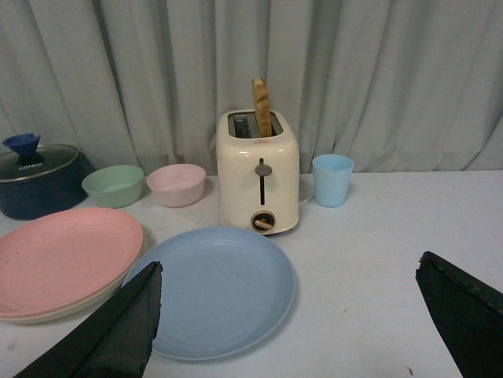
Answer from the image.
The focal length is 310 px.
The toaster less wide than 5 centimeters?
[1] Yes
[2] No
2

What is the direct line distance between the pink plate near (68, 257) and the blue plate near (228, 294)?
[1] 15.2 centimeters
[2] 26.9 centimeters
2

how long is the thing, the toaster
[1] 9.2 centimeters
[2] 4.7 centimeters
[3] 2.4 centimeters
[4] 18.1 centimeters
4

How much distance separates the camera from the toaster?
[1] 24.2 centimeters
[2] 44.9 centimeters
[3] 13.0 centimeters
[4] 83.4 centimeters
2

